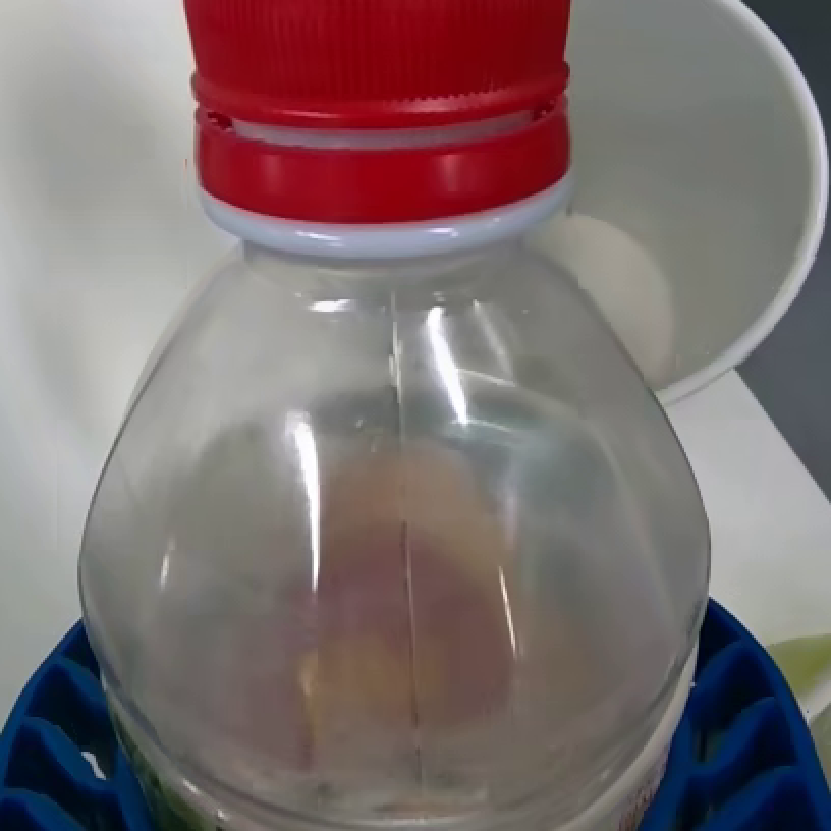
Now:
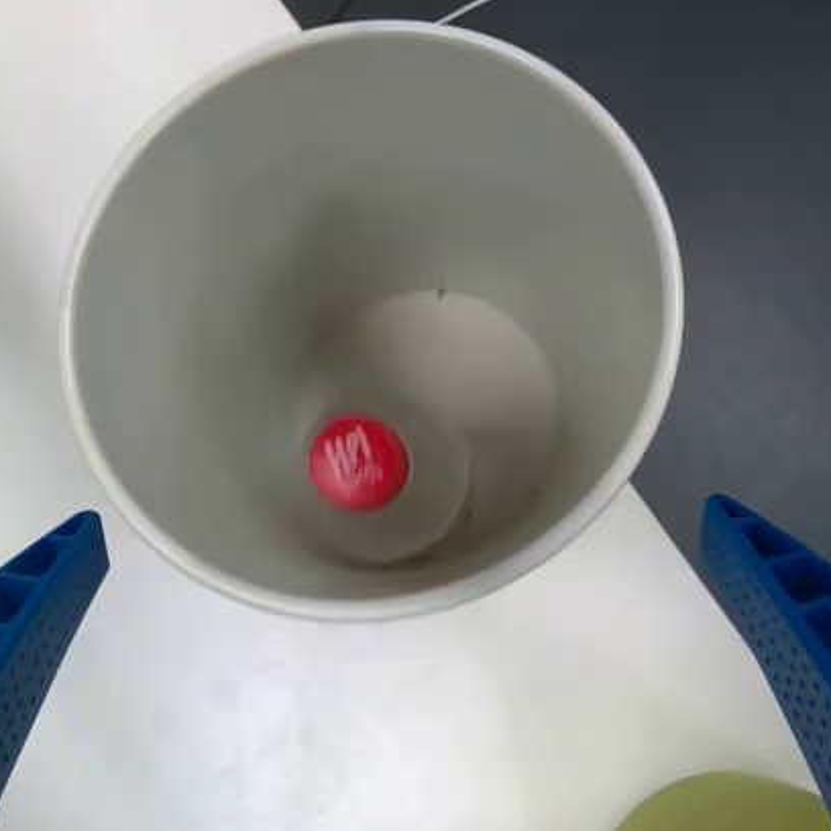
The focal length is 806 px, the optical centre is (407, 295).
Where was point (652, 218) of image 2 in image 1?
[803, 112]
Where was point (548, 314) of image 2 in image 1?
[675, 228]
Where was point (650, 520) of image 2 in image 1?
[758, 420]
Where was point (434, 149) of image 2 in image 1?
[593, 65]
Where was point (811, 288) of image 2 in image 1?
out of view
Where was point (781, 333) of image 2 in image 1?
out of view
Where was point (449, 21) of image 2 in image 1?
out of view
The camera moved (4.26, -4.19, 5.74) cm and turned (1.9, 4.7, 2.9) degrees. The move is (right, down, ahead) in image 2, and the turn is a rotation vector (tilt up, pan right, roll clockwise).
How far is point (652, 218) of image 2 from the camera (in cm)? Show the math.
Match in image 1: (803, 112)
Lens distortion: small
Without the rotation = (803, 112) rotated by (-1.9, -4.7, -2.9) degrees = (713, 129)
Parallax in y = 129 - 218 = -89 px
Pixels from centre = 129 - 295 = -166 px
Depth = (focal length × move down - pixels from centre × move ahead) / parallax = (806 × (-4.19) - (-166) × 5.74) / (-89) = (-3377.14 - (-952.84)) / (-89) = -2424.3 / (-89) = 27.2 cm
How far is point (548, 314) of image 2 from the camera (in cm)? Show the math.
Match in image 1: (675, 228)
Lens distortion: small
Without the rotation = (675, 228) rotated by (-1.9, -4.7, -2.9) degrees = (600, 245)
Parallax in y = 245 - 314 = -69 px
Pixels from centre = 245 - 295 = -50 px
Depth = (focal length × move down - pixels from centre × move ahead) / parallax = (806 × (-4.19) - (-50) × 5.74) / (-69) = (-3377.14 - (-287)) / (-69) = -3090.14 / (-69) = 44.8 cm
